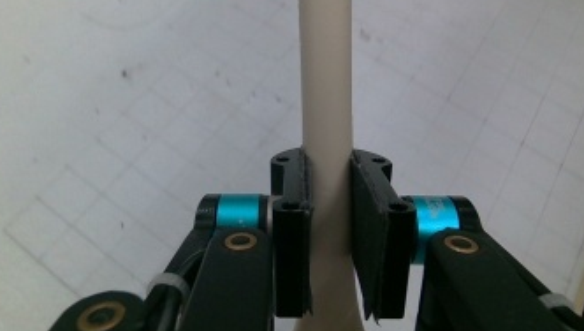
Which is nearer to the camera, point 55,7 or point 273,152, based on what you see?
point 273,152

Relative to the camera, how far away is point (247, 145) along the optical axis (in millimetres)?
204

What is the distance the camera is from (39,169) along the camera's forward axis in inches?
7.53

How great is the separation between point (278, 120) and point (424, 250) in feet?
0.477

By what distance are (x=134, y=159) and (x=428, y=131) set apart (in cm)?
16.0

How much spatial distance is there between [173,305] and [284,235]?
0.083ft

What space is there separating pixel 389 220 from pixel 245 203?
0.100 feet

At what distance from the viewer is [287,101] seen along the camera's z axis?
8.53 inches

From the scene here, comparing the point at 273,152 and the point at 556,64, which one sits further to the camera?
the point at 556,64

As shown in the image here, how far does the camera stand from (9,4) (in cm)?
23.2

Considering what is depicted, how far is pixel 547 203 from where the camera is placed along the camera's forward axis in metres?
0.203

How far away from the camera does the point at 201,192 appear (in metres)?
0.192

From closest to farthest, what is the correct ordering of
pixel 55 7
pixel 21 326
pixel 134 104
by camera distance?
1. pixel 21 326
2. pixel 134 104
3. pixel 55 7

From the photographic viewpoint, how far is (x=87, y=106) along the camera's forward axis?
0.207 metres

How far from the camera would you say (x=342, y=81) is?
0.312 feet

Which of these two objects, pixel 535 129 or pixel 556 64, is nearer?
pixel 535 129

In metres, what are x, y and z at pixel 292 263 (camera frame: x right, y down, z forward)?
(0.000, 0.020, 0.078)

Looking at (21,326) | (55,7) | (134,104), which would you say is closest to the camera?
(21,326)

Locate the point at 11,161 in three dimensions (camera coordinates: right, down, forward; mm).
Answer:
(-143, -2, 192)

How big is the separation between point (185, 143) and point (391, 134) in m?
0.112

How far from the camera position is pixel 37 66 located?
21.5cm

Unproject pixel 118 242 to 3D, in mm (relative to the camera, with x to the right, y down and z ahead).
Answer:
(-82, 36, 180)
